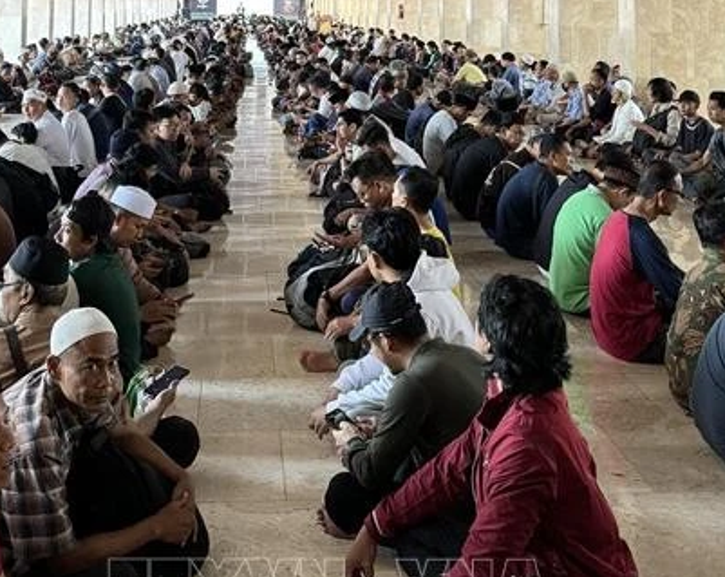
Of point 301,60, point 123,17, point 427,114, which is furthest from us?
point 123,17

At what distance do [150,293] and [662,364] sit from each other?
284 cm

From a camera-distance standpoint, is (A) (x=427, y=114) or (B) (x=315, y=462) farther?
(A) (x=427, y=114)

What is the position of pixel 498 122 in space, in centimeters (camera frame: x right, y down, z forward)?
(120, -147, 1003)

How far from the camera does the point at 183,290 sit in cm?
781

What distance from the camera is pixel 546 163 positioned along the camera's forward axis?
809cm

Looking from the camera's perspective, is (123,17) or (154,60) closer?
(154,60)

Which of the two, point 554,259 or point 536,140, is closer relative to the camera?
point 554,259

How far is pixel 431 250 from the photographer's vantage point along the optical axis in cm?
521

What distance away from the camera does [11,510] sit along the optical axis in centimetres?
307

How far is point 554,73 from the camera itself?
1605cm

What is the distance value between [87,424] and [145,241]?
4618 mm

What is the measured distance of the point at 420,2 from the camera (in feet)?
101

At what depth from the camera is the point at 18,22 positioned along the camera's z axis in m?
25.0

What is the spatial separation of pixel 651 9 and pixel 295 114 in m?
5.33

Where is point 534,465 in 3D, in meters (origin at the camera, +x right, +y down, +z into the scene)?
(0.40, 0.41, 2.63)

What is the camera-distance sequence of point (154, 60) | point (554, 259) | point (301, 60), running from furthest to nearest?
1. point (301, 60)
2. point (154, 60)
3. point (554, 259)

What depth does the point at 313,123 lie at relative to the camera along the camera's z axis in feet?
47.6

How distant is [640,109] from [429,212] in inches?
329

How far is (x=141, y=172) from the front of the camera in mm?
7713

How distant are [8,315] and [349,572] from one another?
173cm

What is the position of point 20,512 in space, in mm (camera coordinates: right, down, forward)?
(-933, 611, 3071)

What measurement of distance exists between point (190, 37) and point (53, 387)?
2890 cm
